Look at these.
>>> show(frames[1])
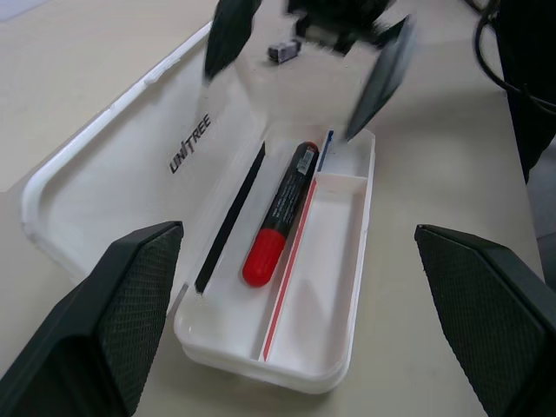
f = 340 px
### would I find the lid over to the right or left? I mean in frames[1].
Left

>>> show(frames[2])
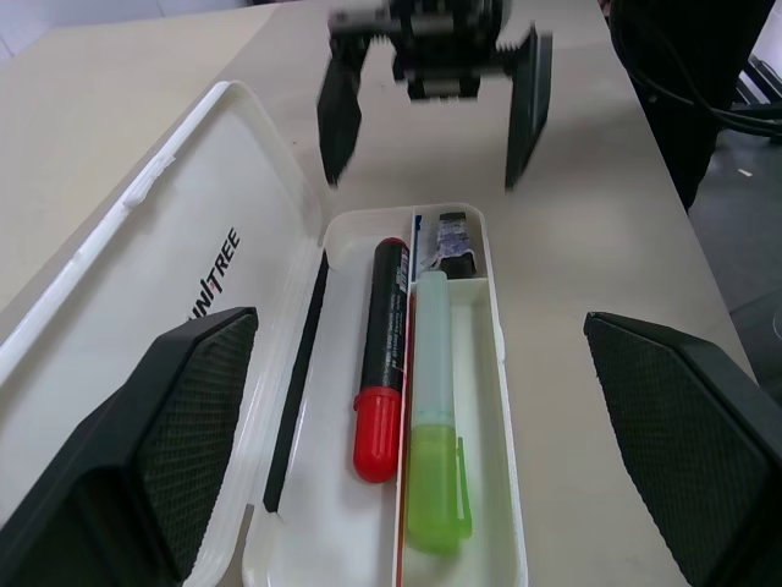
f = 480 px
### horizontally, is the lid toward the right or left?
Left

